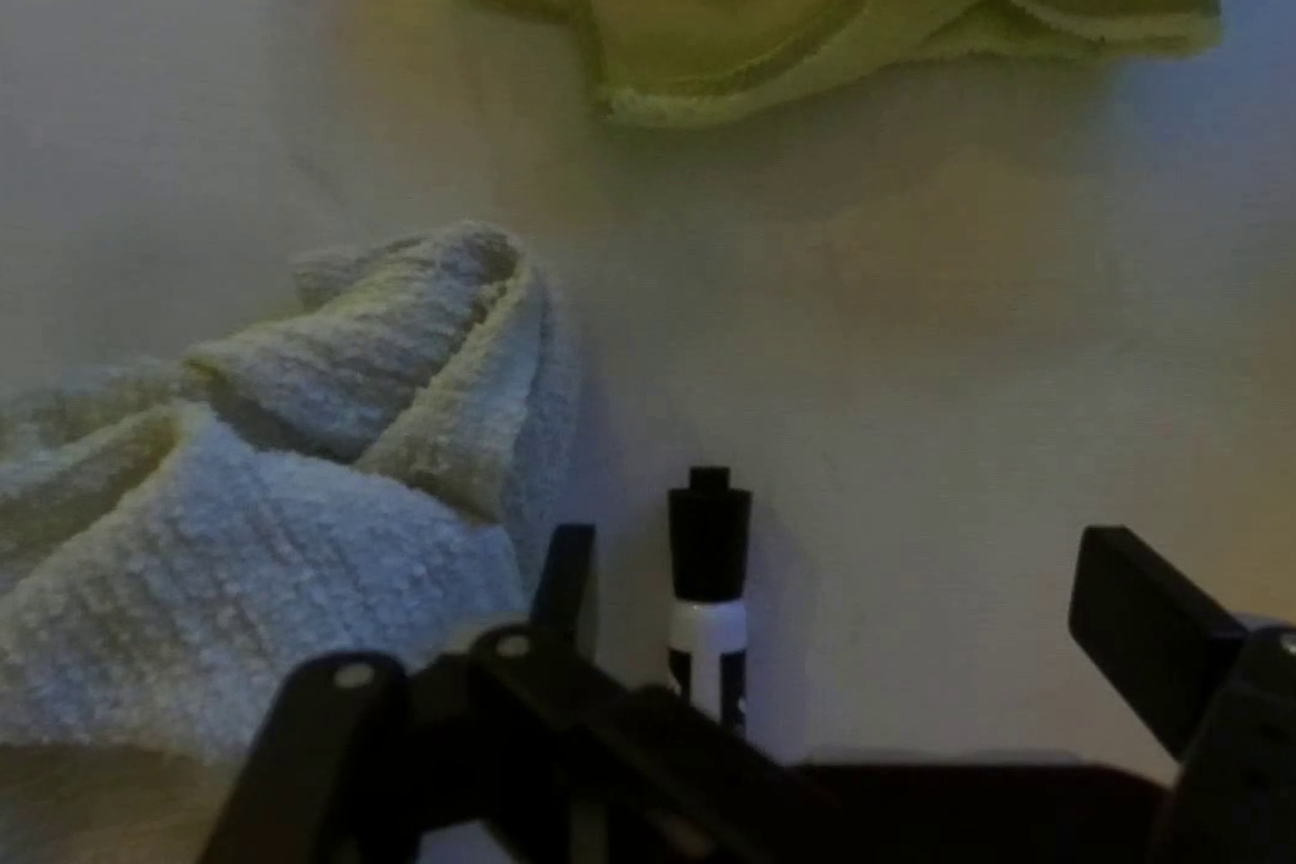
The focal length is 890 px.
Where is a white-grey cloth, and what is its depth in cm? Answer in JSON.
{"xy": [235, 508], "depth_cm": 14.4}
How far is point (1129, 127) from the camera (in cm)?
20.6
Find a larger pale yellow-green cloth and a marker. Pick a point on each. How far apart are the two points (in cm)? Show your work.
Larger pale yellow-green cloth: at (700, 51), depth ≈ 18.9 cm
Marker: at (707, 508), depth ≈ 18.9 cm
Offset in the image plane ≈ 9.7 cm
Depth offset = 18.9 − 18.9 = 0.0 cm
Straight-line distance = √(offset in the image plane² + depth offset²) = √(9.7² + 0.0²) = 9.7 cm
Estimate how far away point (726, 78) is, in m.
0.188
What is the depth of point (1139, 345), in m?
0.206
